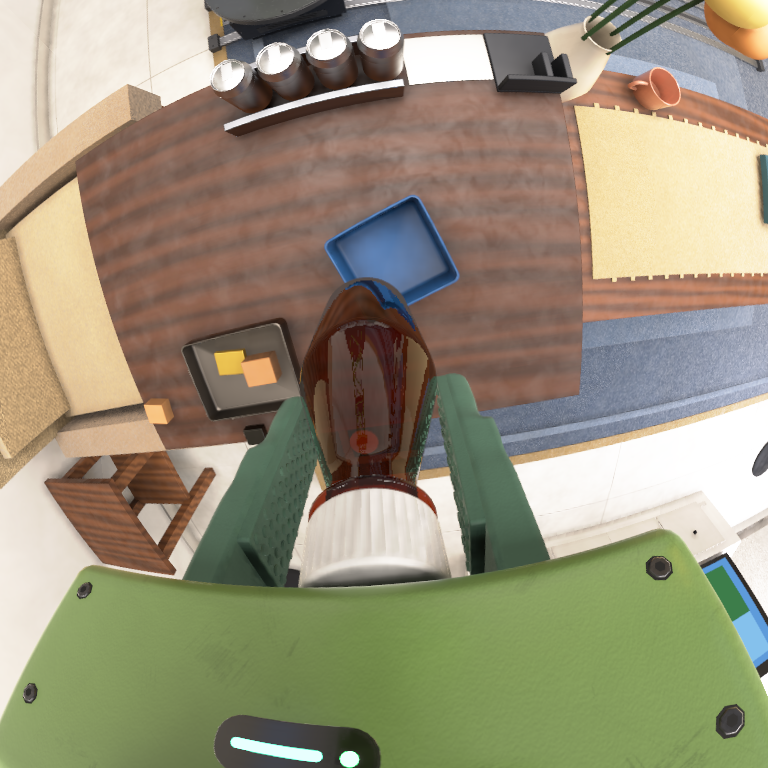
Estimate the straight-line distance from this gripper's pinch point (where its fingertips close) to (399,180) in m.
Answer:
0.406

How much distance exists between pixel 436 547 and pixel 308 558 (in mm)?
21

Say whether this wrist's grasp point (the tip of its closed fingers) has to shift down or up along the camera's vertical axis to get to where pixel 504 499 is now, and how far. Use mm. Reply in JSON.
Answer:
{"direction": "down", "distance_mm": 18}

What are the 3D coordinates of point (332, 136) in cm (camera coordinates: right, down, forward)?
(-7.0, -33.5, 41.2)

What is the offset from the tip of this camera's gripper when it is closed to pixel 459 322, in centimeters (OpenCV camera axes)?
(11.4, -9.6, 37.8)

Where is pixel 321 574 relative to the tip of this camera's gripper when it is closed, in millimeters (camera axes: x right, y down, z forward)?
(-6, 22, -98)

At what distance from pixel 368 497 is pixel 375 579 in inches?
0.57

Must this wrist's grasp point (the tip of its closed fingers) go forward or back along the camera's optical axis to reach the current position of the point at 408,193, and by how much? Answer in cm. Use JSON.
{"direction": "forward", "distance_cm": 30.1}

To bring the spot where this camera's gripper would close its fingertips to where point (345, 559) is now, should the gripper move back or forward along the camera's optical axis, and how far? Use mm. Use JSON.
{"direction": "back", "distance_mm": 98}

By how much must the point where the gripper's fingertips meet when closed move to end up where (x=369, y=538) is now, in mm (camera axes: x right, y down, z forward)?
(1, 17, -95)

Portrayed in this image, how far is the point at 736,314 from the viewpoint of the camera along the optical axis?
118.5 centimetres

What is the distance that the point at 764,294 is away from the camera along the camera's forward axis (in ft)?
2.546

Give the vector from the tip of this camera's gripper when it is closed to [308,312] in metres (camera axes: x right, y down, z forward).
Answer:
(-0.109, -0.111, 0.377)

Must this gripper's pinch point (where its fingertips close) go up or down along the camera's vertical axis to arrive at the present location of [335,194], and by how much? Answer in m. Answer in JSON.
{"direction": "up", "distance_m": 0.264}

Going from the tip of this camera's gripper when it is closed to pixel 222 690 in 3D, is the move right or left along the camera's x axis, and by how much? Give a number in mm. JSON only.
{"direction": "left", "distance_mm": 17}

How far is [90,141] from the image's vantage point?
0.503 meters

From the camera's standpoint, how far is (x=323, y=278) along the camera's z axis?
50.1 centimetres

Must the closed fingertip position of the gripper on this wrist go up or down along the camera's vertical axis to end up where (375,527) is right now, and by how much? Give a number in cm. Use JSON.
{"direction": "down", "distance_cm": 1.6}

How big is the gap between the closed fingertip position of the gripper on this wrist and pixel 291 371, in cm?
44.1

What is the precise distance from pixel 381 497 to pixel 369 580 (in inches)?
0.57
